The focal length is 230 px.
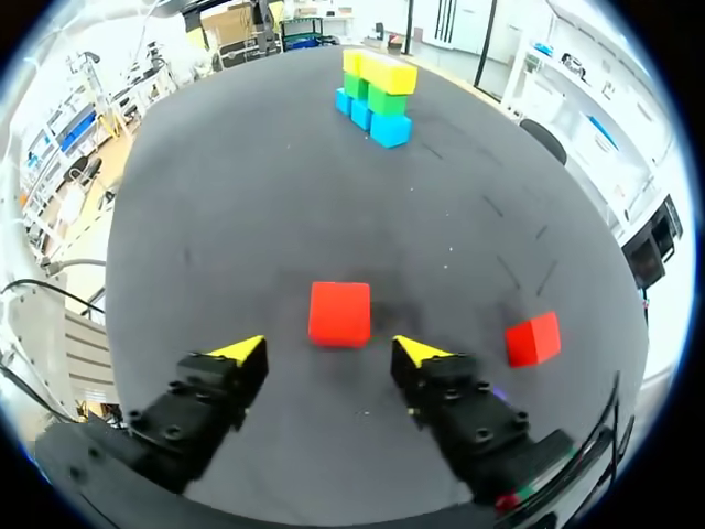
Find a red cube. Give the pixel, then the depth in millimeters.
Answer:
(338, 312), 112 millimeters

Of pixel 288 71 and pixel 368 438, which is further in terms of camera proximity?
pixel 288 71

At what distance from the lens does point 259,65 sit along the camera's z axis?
0.419m

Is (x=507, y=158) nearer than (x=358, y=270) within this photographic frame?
No

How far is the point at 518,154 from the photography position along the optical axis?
0.777 ft

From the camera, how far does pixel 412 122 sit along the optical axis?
9.90 inches

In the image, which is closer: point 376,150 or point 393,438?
point 393,438

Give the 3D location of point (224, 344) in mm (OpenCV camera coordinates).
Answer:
(-75, 57, 132)

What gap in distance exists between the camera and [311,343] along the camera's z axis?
134 mm

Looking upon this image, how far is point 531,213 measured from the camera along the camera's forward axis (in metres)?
0.184

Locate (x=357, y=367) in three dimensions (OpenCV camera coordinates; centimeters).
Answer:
(1.1, 6.5, 12.7)

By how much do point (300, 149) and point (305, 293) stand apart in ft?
0.506

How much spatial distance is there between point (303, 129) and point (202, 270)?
0.190 meters

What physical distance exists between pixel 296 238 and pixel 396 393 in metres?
0.126

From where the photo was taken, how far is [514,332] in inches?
4.79

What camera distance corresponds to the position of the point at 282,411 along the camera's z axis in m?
0.114

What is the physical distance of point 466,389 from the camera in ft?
0.203

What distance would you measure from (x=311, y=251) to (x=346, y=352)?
2.86 inches
